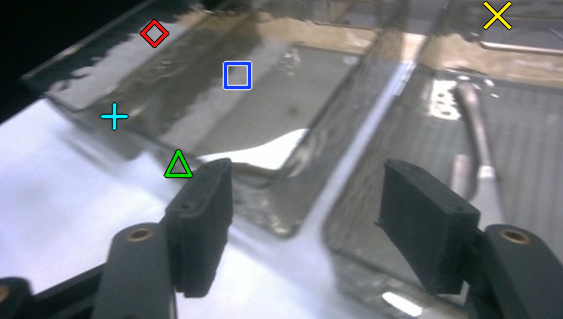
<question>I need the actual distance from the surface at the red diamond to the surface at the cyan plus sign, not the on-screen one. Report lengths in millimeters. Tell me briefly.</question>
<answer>Approximately 214 mm.</answer>
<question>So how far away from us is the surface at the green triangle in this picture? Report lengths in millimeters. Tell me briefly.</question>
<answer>It's 238 mm away.</answer>
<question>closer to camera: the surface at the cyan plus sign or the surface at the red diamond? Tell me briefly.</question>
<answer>the surface at the cyan plus sign</answer>
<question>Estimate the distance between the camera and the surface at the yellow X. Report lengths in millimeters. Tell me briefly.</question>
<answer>About 251 mm from the camera.</answer>
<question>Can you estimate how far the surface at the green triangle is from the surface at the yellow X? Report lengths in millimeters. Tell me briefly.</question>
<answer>303 mm</answer>
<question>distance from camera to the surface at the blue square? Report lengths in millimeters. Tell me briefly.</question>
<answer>That's 334 mm.</answer>
